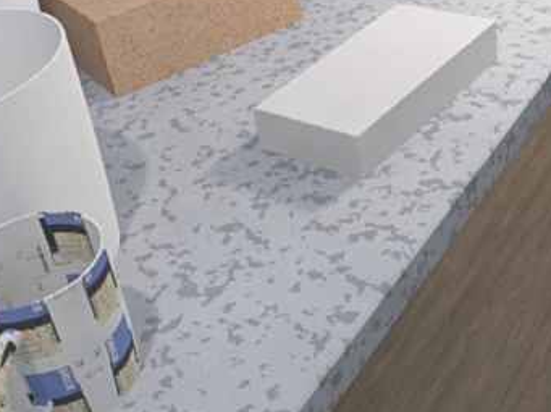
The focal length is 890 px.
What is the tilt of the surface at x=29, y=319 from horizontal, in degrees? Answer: 90°
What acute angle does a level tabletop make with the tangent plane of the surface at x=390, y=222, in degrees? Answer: 0°
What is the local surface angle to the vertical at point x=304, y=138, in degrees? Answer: 0°
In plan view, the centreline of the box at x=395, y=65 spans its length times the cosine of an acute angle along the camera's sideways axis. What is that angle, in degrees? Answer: 50°
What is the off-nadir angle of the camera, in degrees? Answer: 55°
